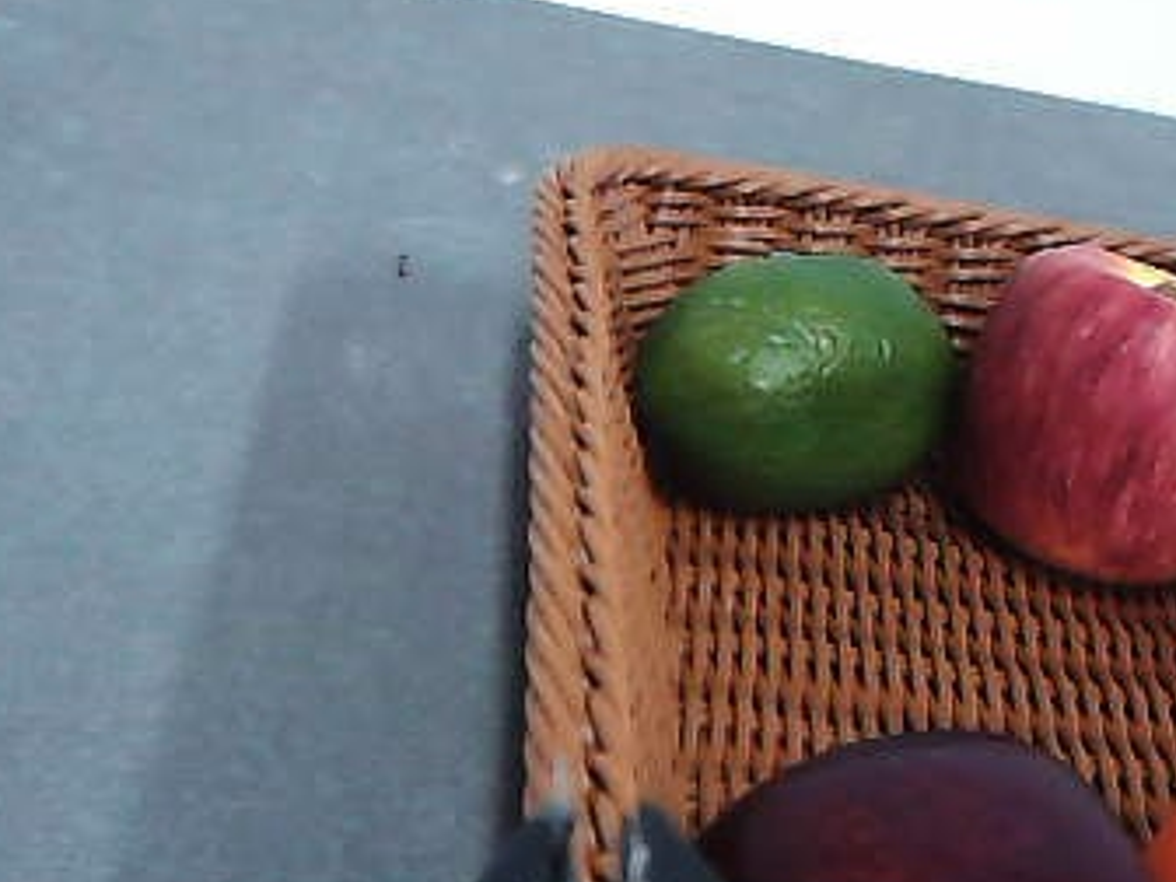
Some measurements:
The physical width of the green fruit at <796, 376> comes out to 2.8 inches.
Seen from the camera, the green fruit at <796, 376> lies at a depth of 13.2 inches.
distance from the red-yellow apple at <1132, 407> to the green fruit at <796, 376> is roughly 2.7 inches
